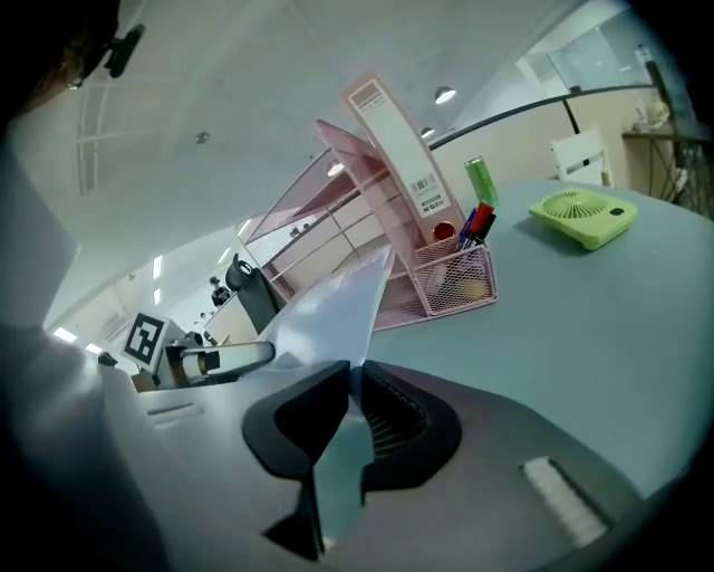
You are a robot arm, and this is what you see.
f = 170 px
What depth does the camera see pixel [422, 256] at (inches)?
Roughly 8.6 in from the viewpoint.
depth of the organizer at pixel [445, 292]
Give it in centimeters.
Estimated at 19.2 cm.
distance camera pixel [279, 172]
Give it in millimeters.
3221 mm, roughly.
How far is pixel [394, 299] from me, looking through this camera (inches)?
It's about 11.8 in away.
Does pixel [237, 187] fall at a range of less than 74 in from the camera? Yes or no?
no
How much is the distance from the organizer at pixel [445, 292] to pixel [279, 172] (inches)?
Roughly 169.7 in in a straight line.
